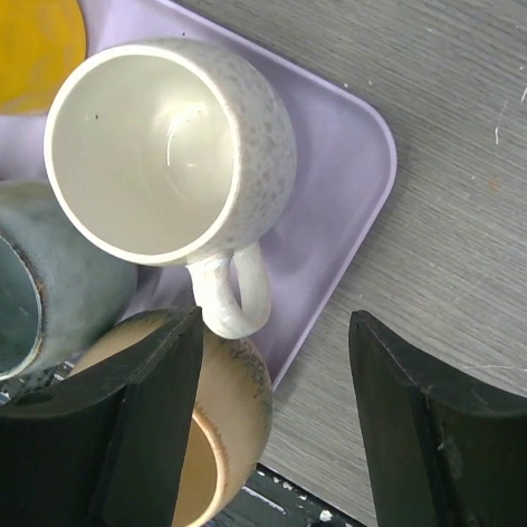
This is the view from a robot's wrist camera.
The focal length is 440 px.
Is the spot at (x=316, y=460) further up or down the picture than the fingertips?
down
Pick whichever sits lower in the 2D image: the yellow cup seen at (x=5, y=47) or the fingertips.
the fingertips
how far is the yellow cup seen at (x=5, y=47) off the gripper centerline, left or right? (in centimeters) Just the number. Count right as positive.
-11.5
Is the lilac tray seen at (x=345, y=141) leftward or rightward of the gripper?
right
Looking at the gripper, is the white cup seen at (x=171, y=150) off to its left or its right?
left
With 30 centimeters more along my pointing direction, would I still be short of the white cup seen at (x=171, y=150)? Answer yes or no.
no
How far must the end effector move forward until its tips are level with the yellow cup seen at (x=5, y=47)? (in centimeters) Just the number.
10.6
